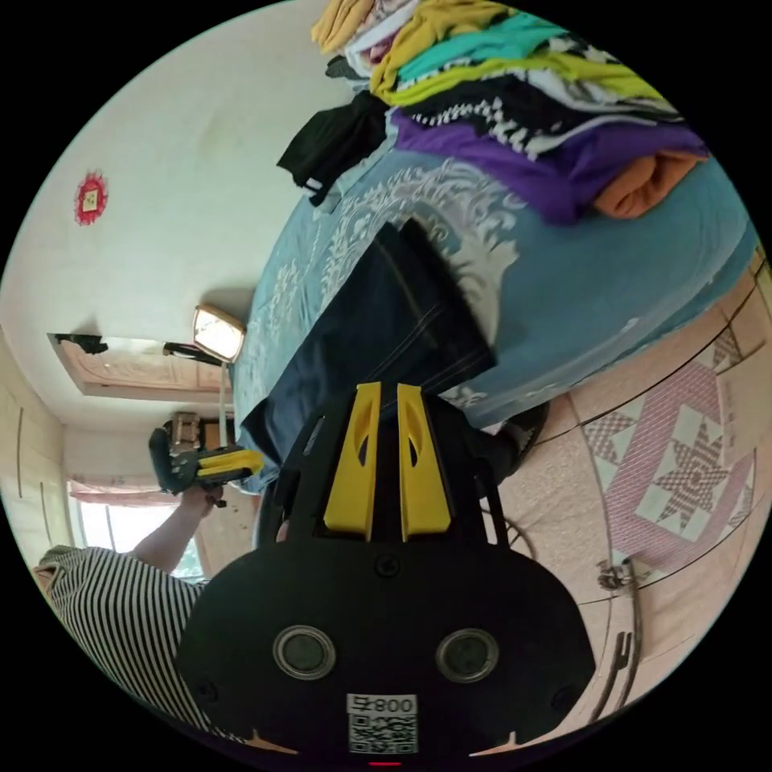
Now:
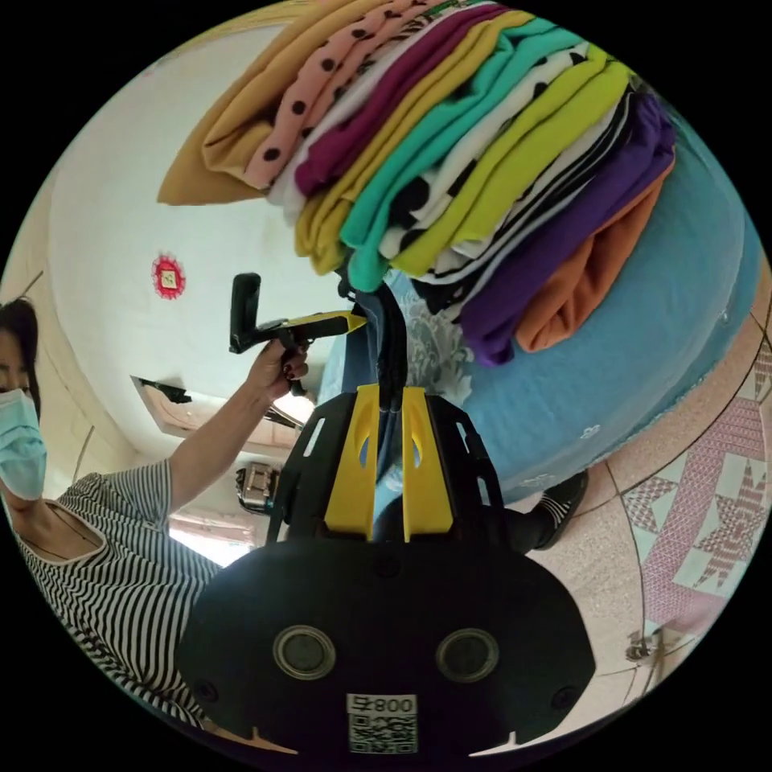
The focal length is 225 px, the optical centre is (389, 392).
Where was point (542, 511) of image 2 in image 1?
[508, 437]
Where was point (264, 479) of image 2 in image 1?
[192, 430]
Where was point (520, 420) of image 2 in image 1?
[582, 293]
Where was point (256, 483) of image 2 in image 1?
[185, 435]
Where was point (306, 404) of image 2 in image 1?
[232, 333]
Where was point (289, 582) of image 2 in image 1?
on the gripper
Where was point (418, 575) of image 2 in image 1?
on the gripper
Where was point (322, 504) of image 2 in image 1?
on the gripper
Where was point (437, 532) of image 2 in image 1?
on the gripper
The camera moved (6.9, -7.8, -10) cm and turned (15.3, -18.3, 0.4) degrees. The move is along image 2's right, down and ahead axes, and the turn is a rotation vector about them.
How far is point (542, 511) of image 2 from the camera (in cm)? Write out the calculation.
Match in image 1: (508, 437)
Lens distortion: too large to triangulate
Depth ≈ 49.6 cm
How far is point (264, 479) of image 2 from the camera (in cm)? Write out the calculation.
Match in image 1: (192, 430)
Lens distortion: too large to triangulate
Depth ≈ 259.6 cm
